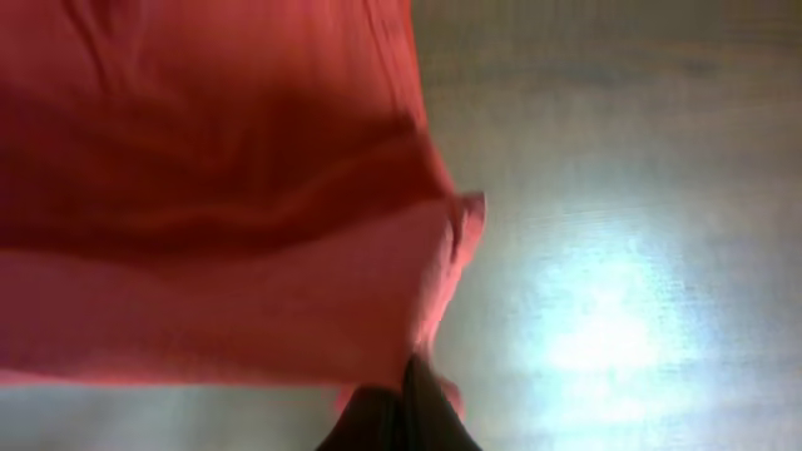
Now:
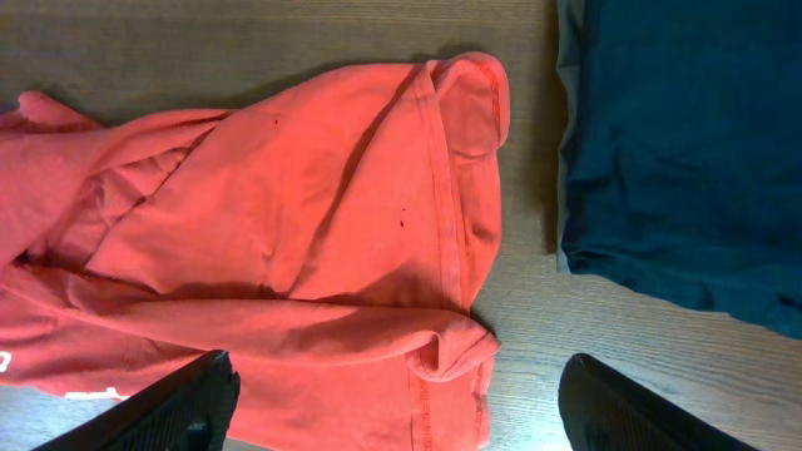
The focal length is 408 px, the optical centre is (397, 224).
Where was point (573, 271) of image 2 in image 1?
out of view
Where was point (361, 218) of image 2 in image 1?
out of view
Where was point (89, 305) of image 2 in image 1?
out of view
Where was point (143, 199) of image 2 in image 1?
out of view
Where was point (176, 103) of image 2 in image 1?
out of view
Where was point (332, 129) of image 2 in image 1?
out of view
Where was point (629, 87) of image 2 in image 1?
out of view
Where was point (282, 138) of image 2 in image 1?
out of view
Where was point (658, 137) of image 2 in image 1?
out of view
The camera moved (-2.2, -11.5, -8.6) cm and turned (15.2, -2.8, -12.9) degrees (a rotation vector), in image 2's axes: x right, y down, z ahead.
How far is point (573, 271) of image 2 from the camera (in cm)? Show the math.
Match in image 1: out of view, so can't triangulate
Depth ≈ 26.4 cm
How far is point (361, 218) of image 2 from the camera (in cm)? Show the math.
Match in image 1: out of view, so can't triangulate
Depth ≈ 31.3 cm
